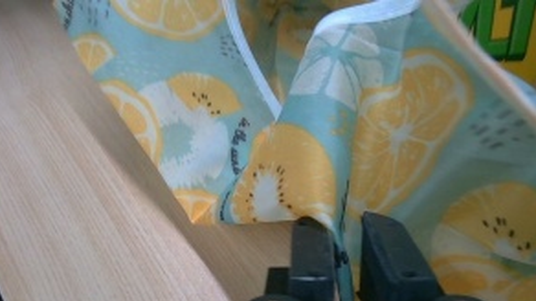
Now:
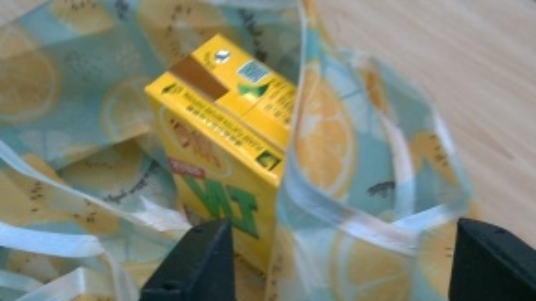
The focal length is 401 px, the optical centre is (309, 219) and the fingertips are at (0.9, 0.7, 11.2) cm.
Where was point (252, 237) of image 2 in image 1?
[511, 61]
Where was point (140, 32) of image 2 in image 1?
out of view
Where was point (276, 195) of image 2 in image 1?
out of view
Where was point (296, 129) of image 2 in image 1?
out of view
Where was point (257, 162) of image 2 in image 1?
out of view
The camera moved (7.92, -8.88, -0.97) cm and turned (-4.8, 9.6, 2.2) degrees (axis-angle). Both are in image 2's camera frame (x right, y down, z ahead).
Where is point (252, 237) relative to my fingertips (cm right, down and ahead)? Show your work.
In image 1: (511, 61)
Lens distortion: small
With the camera's turn undone = (511, 61) rotated by (4.8, -9.6, -2.2) degrees = (432, 27)
Disparity in y = 27 − 237 = -210 px
Pixels from centre = 27 − 219 = -192 px
Depth = (focal length × move down − pixels from centre × move ahead) ÷ disparity = (401 × (-8.88) − (-192) × (-0.97)) ÷ (-210) = (-3560.88 − 186.24) ÷ (-210) = -3747.12 ÷ (-210) = 17.8 cm
Right of the camera = (x − centre x) × depth ÷ focal length = (252 − 309) × 17.8 ÷ 401 = -2.5 cm
Down from the camera = (y − centre y) × depth ÷ focal length = (237 − 219) × 17.8 ÷ 401 = 0.8 cm
From the fingertips = (right, down, depth) − fingertips = (-2.5, 0.8, 17.8) − (0.9, 0.7, 11.2) = (-3.4, 0.1, 6.6) cm
Between the fingers? no
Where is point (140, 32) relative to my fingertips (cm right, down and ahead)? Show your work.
In image 1: out of view, so can't triangulate
Depth by eye ≈ 17.4 cm
Right of the camera = (x − centre x) × depth ÷ focal length = (140 − 309) × 17.4 ÷ 401 = -7.3 cm
Down from the camera = (y − centre y) × depth ÷ focal length = (32 − 219) × 17.4 ÷ 401 = -8.1 cm
From the fingertips = (right, down, depth) − fingertips = (-7.3, -8.1, 17.4) − (0.9, 0.7, 11.2) = (-8.2, -8.8, 6.2) cm
Between the fingers? no
